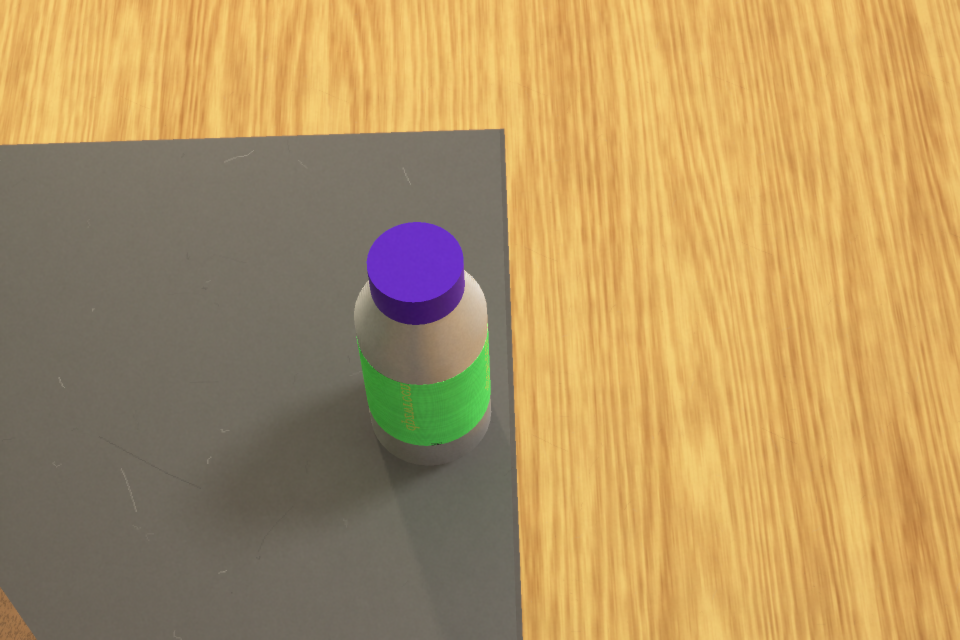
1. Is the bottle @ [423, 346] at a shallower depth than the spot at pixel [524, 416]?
Yes.
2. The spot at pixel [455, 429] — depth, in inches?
21.9
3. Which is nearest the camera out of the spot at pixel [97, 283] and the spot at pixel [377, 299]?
spot at pixel [377, 299]
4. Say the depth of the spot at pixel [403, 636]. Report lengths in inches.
21.3
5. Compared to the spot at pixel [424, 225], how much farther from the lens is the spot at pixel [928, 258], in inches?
39.4
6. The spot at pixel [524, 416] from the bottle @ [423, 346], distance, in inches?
36.4
